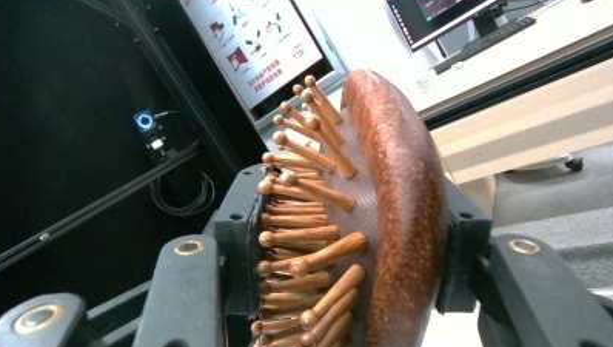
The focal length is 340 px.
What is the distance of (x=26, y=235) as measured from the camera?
104.6 centimetres

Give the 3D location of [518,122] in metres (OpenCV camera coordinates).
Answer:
(0.737, -0.177, 1.151)

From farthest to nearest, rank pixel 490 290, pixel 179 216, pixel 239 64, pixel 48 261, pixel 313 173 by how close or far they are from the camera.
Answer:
pixel 239 64 > pixel 179 216 > pixel 48 261 > pixel 313 173 > pixel 490 290

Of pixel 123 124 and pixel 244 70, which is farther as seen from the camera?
pixel 244 70

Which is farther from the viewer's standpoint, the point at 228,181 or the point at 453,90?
the point at 228,181

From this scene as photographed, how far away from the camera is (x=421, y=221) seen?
2.60 inches

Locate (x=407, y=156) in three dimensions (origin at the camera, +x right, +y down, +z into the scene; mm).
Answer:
(21, -4, 70)

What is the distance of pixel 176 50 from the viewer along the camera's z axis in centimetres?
139.0

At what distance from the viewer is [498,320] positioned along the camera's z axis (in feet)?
0.237

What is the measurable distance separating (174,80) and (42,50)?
445 millimetres

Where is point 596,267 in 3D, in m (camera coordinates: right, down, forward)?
(0.924, 0.299, 1.055)

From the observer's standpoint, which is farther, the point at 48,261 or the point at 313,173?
the point at 48,261

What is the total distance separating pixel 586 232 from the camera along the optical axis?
46.69 inches

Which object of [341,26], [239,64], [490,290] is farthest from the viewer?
[239,64]

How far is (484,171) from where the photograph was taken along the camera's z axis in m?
1.304

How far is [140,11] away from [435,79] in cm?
118.7

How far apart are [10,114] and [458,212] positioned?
4.713ft

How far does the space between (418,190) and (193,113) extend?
1.474m

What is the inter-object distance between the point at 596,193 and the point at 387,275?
1698mm

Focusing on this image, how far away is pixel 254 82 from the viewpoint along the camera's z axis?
5.093 ft

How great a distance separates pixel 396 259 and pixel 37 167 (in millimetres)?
1386

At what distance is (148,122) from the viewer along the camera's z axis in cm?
136.9

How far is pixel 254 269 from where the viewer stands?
0.085 meters
